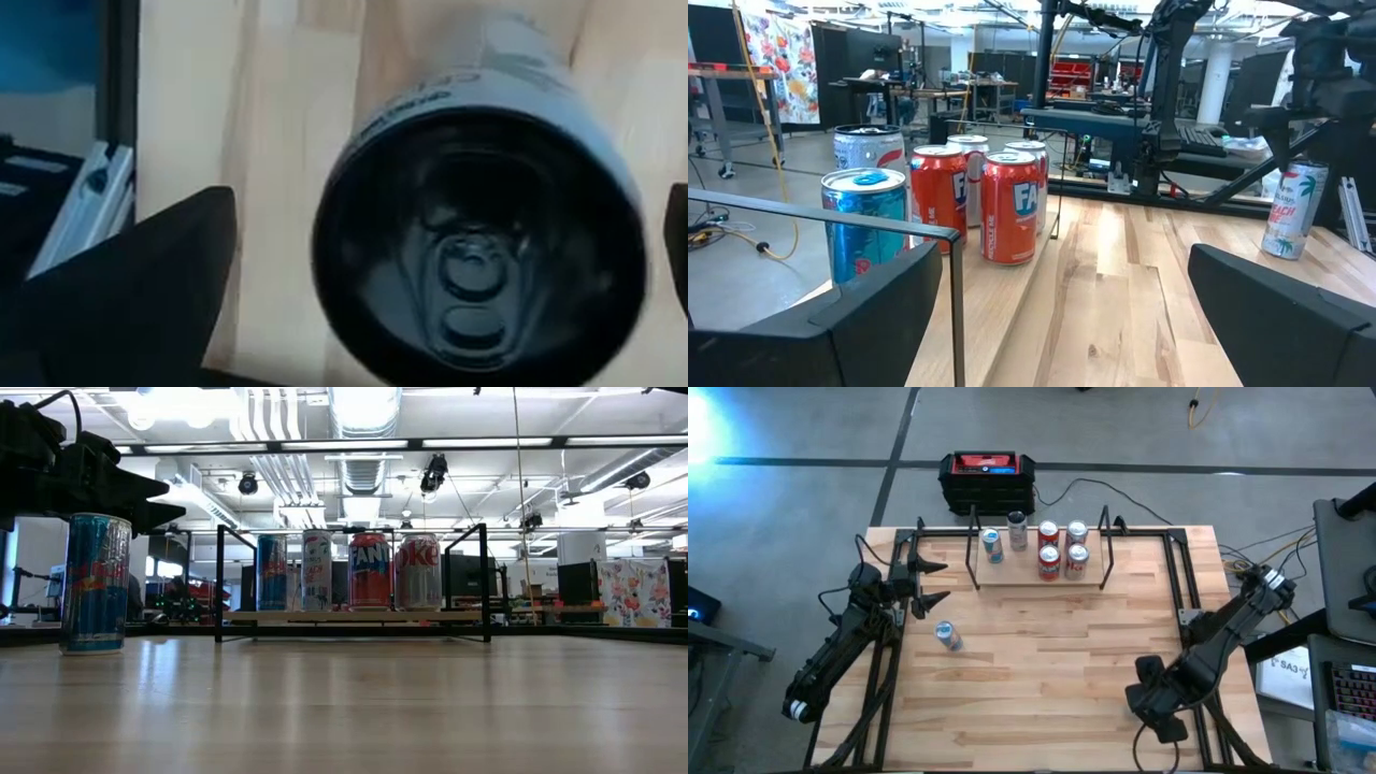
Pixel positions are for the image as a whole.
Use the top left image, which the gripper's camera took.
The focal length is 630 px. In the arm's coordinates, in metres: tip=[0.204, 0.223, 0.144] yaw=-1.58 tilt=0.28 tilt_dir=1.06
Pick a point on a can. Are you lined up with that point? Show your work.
Can: at (479, 259)
Spot straight below the gripper: (467, 228)
Offset right in the image ~ 0.003 m
Offset up in the image ~ -0.001 m
Image right, in the arm's axes = (cos(yaw), sin(yaw)) = (cos(-1.58), sin(-1.58)) = (-0.009, -1.000)
Image up, in the arm's axes = (-sin(yaw), cos(yaw)) = (1.000, -0.009)
Move = offset right * image right + offset up * image up = 0.003 * (-0.009, -1.000) + (-0.001) * (1.000, -0.009) = (-0.001, -0.003) m
New position = tip + move = (0.204, 0.223) + (-0.001, -0.003) = (0.203, 0.220) m
Length of the move = sqrt((-0.001)**2 + (-0.003)**2) = 0.003 m
Lined up (within 0.02 m)? 0.003 < 0.02, so yes
